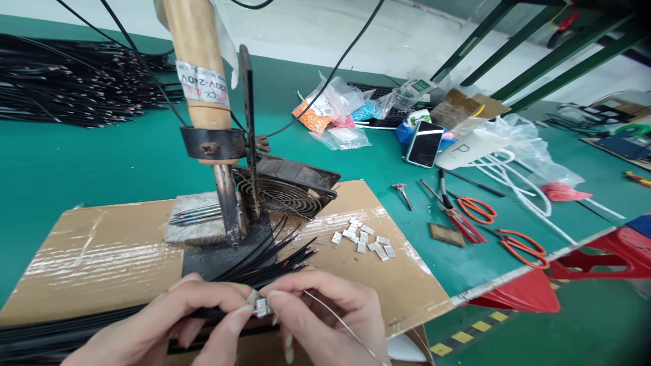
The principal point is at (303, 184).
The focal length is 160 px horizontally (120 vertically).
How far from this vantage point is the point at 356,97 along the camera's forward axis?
1.330 ft

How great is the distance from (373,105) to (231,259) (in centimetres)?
59.5

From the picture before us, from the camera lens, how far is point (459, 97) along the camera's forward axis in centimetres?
46.8

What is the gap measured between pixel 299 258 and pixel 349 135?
1.361ft

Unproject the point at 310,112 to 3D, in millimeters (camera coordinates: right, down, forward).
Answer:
(18, -241, 407)

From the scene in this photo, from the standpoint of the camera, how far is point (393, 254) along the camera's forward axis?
24.4cm

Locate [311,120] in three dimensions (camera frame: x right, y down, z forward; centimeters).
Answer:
(2.1, -22.0, 41.8)

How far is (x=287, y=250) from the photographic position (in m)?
0.23

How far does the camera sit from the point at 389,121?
0.50m

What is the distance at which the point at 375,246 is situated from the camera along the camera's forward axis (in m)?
0.25

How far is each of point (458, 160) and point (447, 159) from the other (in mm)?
21

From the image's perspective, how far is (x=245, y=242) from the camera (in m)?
0.23

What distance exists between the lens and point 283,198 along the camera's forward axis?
8.15 inches

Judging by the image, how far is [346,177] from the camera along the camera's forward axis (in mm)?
349

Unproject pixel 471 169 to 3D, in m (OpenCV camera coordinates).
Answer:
(0.497, -0.058, 0.477)

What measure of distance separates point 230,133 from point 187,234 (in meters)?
0.16
